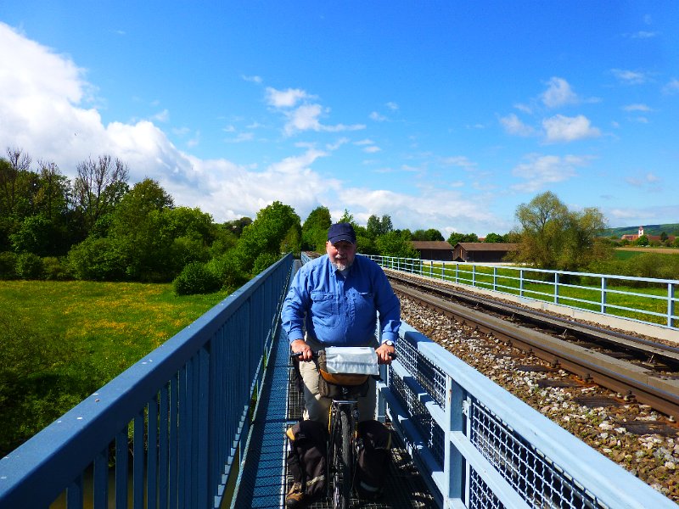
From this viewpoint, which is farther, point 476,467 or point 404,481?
point 404,481

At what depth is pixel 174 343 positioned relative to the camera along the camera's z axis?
6.68ft

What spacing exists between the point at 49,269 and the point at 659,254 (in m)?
75.5

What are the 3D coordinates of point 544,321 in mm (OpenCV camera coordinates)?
(5319, 1729, 12820)

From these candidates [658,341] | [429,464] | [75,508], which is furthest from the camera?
[658,341]

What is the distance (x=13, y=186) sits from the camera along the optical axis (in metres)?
78.6

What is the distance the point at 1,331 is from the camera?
2159 centimetres

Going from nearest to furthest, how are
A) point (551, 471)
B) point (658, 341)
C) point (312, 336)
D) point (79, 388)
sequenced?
point (551, 471), point (312, 336), point (658, 341), point (79, 388)

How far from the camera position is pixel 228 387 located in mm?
3447

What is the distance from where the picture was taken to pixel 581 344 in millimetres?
10352

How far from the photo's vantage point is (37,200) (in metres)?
78.9

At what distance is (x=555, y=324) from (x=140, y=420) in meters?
12.4

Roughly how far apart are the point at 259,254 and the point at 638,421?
4510 centimetres

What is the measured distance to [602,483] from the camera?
4.03ft

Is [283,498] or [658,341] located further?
[658,341]

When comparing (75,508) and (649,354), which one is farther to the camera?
(649,354)

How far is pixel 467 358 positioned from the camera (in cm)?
964

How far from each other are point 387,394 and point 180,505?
2614mm

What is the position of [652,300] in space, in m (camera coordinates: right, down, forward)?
(18.21, 2.69, 28.77)

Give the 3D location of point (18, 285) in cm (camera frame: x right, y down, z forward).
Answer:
(-4112, 397, 6325)

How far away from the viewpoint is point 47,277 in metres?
68.8

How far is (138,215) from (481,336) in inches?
2760

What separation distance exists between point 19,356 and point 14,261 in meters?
58.0
